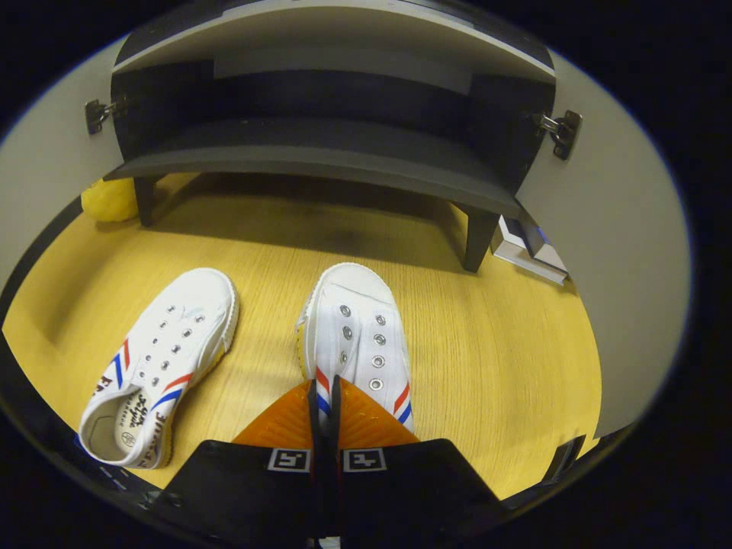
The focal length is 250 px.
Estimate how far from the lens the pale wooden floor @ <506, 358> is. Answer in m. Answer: 0.221 metres
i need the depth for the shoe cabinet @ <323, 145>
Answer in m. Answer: 0.214 metres
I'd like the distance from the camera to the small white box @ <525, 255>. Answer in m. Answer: 0.315 metres
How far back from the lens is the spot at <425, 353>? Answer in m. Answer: 0.212 metres
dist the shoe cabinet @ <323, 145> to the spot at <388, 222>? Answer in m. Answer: 0.152 metres
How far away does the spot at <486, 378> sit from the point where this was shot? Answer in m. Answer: 0.203 metres
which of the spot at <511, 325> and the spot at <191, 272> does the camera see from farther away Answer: the spot at <511, 325>
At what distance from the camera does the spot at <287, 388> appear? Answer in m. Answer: 0.166 metres
